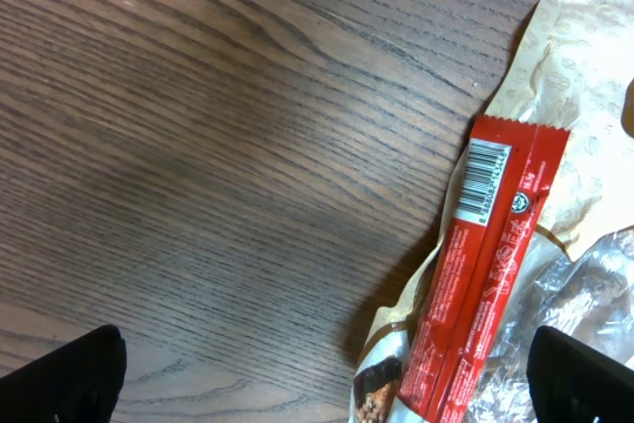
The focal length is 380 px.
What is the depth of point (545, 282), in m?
0.154
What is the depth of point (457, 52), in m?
0.151
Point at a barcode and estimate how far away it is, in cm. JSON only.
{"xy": [489, 153], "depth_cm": 14.9}
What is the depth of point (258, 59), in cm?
14.8
